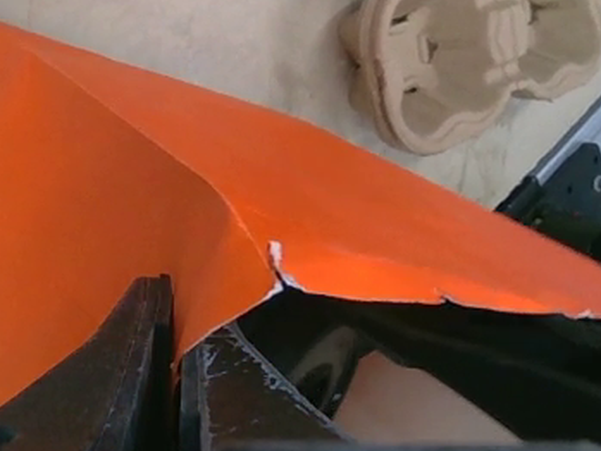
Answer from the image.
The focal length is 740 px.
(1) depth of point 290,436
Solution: Point 290,436 is at a depth of 7.7 cm.
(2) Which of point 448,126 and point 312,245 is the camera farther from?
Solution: As for point 448,126 and point 312,245, the farther away is point 448,126.
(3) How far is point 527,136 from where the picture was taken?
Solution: The distance from the camera to point 527,136 comes out to 59.8 cm.
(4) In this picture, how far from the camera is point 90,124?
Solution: From where the picture was taken, point 90,124 is about 17.3 cm away.
